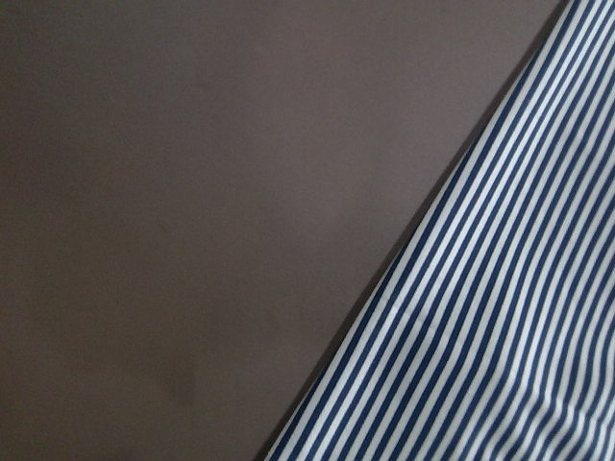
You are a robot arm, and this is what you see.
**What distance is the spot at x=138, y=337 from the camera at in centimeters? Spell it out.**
Nineteen centimetres

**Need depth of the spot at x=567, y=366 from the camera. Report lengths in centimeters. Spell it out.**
Twenty centimetres

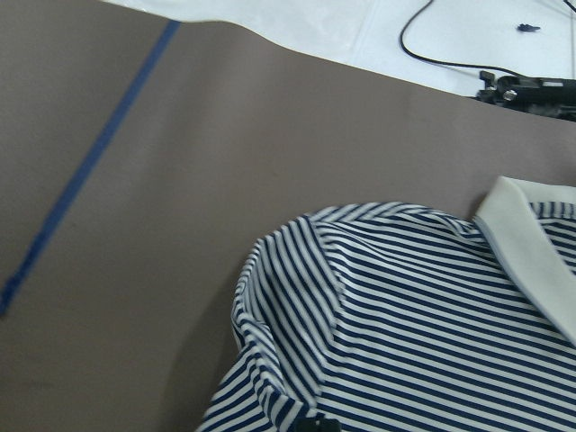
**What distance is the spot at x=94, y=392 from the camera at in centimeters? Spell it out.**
Twenty-two centimetres

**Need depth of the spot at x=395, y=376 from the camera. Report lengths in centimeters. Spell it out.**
Twenty-four centimetres

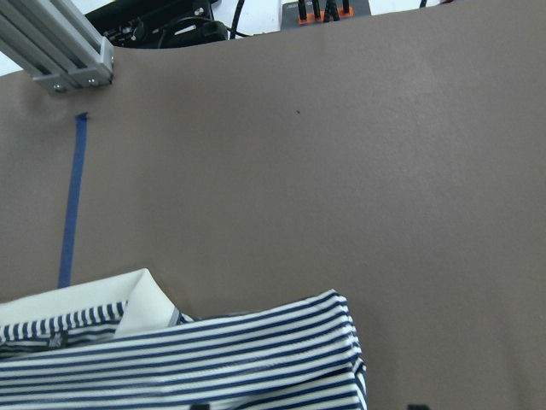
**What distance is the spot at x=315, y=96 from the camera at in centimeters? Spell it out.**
Thirty-one centimetres

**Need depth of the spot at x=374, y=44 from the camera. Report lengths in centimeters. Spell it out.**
Thirty-one centimetres

